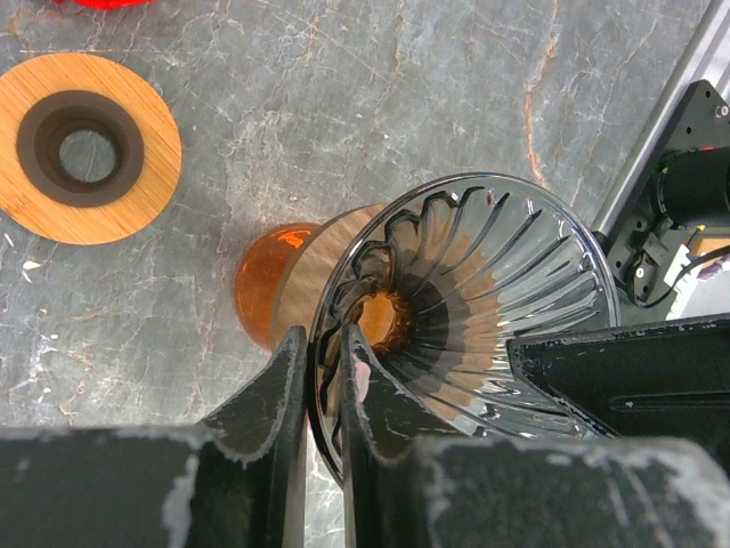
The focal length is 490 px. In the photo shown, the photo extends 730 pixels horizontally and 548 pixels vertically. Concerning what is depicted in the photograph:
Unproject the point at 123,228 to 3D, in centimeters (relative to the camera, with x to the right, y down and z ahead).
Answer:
(-13.2, -2.5, 26.0)

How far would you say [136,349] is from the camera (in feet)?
0.946

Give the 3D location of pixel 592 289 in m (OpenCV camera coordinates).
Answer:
(0.075, 0.005, 0.168)

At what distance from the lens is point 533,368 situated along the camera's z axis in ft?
0.574

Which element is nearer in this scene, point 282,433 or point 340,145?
point 282,433

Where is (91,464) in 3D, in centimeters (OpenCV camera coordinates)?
(-1.8, 1.3, 3.1)

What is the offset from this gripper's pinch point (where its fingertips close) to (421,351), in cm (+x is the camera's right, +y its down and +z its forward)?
(3.5, 1.3, 5.7)

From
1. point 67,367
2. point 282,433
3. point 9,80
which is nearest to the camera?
point 282,433

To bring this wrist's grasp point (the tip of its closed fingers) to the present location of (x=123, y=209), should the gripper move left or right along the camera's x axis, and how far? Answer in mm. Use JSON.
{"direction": "left", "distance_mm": 119}

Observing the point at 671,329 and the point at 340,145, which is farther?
the point at 340,145

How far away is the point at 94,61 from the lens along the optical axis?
0.248m

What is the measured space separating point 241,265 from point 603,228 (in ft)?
1.014

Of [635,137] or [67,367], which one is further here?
[635,137]

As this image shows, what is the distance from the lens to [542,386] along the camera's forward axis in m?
0.172

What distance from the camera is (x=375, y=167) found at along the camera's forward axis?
0.344 m

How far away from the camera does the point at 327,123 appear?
1.074 ft

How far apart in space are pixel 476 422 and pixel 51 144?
0.829 ft

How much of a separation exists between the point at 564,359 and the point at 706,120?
411 millimetres

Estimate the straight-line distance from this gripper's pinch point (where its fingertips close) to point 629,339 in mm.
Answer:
95

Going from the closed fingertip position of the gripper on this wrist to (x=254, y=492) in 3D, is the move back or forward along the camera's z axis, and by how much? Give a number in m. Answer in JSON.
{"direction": "back", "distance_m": 0.106}

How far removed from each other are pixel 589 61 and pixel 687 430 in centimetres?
35.6

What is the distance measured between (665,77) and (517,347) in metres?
0.399

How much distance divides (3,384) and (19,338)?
0.027 m

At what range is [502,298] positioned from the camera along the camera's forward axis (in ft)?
0.599

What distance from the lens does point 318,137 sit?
0.326 meters

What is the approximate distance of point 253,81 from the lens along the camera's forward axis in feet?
1.003

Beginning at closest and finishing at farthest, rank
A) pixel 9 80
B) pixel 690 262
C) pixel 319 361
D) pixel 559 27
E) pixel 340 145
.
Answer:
pixel 319 361, pixel 9 80, pixel 340 145, pixel 559 27, pixel 690 262
